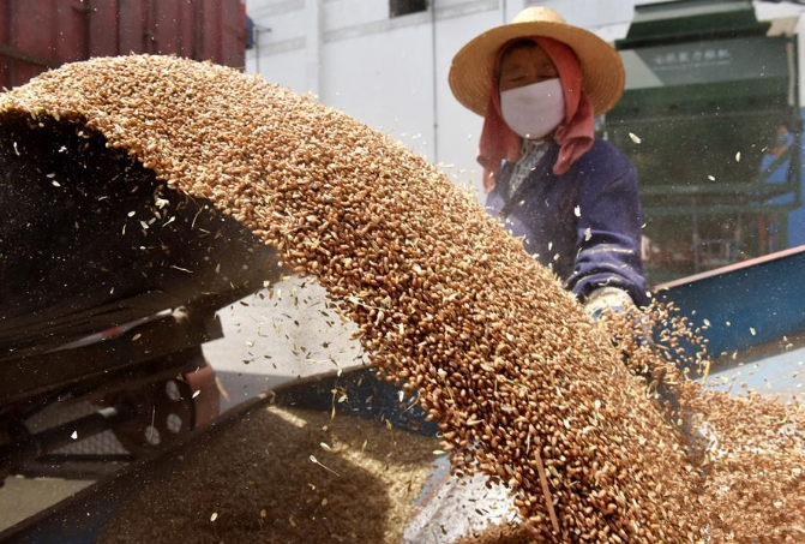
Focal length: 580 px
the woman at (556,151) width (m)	0.4
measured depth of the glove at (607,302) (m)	1.2
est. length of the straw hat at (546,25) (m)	0.4
